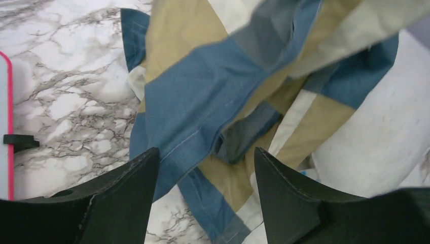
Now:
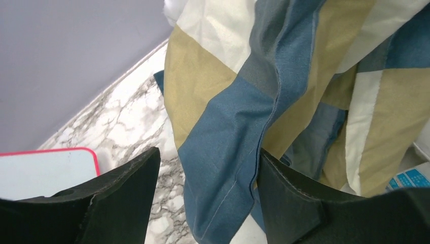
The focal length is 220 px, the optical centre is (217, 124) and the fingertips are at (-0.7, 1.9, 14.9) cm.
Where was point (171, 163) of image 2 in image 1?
[107, 106]
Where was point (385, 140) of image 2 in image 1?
[298, 145]
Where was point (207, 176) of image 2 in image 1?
[172, 115]
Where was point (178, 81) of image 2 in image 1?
[167, 19]
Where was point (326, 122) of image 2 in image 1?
[261, 118]
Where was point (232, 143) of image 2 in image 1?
[207, 92]
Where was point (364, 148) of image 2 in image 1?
[283, 146]
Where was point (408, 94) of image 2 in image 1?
[324, 117]
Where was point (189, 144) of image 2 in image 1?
[160, 81]
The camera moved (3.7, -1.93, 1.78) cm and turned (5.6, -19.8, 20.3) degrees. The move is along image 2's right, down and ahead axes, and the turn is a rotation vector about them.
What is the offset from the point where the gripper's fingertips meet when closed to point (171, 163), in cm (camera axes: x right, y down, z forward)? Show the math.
Match in image 1: (107, 106)
Lens distortion: small
Corrected for the turn = (107, 106) rotated by (-5.6, 19.8, -20.3) degrees = (193, 151)
Parallax in x = 193 - 171 = 22 px
Pixels from centre = 193 - 217 = -24 px
Depth = (focal length * move right - pixels from centre * move ahead) / parallax = (220 * 3.7 - (-24) * 1.78) / 22 = (814 - (-42.72)) / 22 = 856.72 / 22 = 38.9 cm
Right of the camera = (x - centre x) * depth / focal length = (171 - 217) * 38.9 / 220 = -8.1 cm
Down from the camera = (y - centre y) * depth / focal length = (163 - 124) * 38.9 / 220 = 6.9 cm
From the fingertips = (right, down, depth) - fingertips = (-8.1, 6.9, 38.9) - (-0.7, 1.9, 14.9) = (-7.4, 5.0, 24.0) cm
Between the fingers? no
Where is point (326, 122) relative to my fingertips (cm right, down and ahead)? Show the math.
Match in image 1: (261, 118)
Lens distortion: small
Corrected for the turn = (261, 118) rotated by (-5.6, 19.8, -20.3) degrees = (346, 108)
Parallax in x = 346 - 326 = 20 px
Pixels from centre = 346 - 217 = 129 px
Depth = (focal length * move right - pixels from centre * move ahead) / parallax = (220 * 3.7 - 129 * 1.78) / 20 = (814 - 229.62) / 20 = 584.38 / 20 = 29.2 cm
Right of the camera = (x - centre x) * depth / focal length = (326 - 217) * 29.2 / 220 = 14.5 cm
Down from the camera = (y - centre y) * depth / focal length = (122 - 124) * 29.2 / 220 = -0.3 cm
From the fingertips = (right, down, depth) - fingertips = (14.5, -0.3, 29.2) - (-0.7, 1.9, 14.9) = (15.2, -2.2, 14.3) cm
Between the fingers? no
